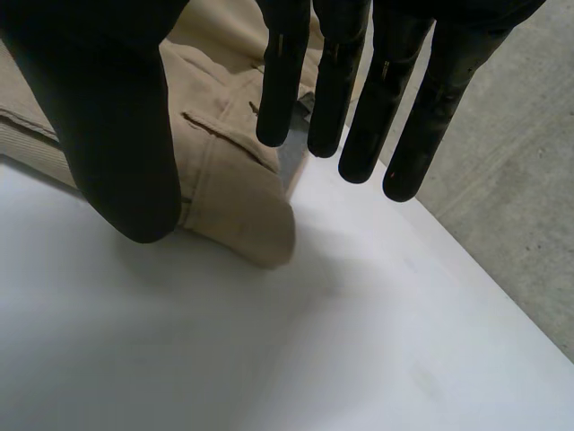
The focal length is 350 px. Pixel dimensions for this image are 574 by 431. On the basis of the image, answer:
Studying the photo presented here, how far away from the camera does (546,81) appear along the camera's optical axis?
17.66 inches

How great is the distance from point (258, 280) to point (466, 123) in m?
0.490

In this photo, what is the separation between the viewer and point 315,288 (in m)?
0.154

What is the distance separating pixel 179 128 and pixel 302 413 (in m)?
0.117

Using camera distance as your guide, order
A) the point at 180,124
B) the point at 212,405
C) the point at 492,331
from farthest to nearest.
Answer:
the point at 492,331
the point at 180,124
the point at 212,405

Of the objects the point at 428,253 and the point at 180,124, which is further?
the point at 428,253

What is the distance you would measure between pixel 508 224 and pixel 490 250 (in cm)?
4.1

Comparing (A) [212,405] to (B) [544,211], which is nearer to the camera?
(A) [212,405]

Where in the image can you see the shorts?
(223, 179)

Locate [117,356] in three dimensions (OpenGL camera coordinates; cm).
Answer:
(-4.0, -3.4, -8.4)

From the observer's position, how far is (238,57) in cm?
28.7

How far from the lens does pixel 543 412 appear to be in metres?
0.218

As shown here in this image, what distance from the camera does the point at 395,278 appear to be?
0.720 ft

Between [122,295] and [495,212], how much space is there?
49.1 cm

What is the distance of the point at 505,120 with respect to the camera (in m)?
0.475

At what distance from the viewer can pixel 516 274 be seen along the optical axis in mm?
435

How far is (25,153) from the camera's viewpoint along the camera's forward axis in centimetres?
10.6

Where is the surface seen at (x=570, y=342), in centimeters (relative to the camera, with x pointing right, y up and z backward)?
(31.8, -14.4, -38.8)
